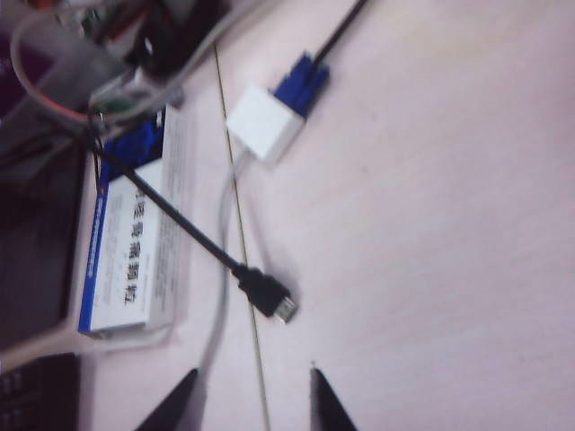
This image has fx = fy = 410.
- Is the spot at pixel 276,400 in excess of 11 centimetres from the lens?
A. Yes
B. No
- A
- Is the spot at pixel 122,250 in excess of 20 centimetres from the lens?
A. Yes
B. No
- A
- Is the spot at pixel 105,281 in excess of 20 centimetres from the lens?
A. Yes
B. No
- A
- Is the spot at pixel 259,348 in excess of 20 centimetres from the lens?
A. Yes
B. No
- A
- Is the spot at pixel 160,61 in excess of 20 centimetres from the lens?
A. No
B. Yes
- B
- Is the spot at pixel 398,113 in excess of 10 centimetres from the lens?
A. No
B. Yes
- B
